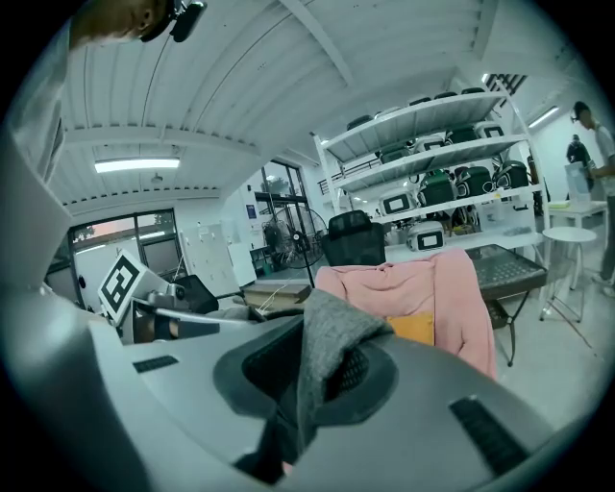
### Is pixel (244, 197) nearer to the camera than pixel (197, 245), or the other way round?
pixel (197, 245)

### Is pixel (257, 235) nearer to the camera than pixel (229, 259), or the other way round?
pixel (229, 259)

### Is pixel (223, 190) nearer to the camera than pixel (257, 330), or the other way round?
pixel (257, 330)

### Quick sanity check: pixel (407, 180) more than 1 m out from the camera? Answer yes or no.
yes

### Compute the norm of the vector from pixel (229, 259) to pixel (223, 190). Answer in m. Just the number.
1.93

